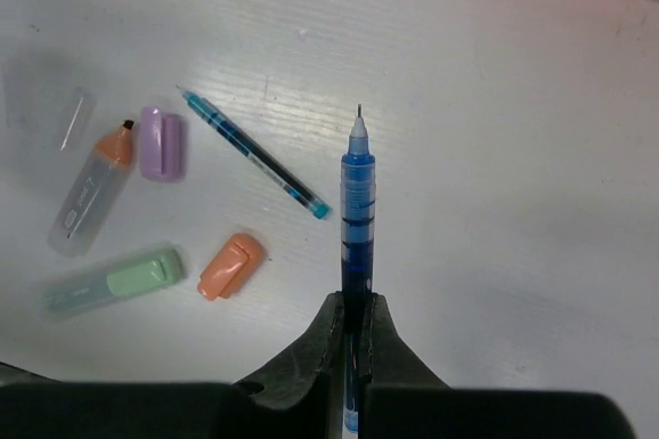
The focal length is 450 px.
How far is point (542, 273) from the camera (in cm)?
27.3
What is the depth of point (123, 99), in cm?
28.6
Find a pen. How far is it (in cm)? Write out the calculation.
Position in the image: (198, 103)
Edges: (178, 86), (326, 215)
Apparent size = sqrt((326 - 178)^2 + (215 - 86)^2) = 196 px
True size: about 12.5 cm
Distance from the camera = focal length * true size / apparent size = 450 * 12.5 / 196 = 28.7 cm
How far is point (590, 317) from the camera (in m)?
0.27
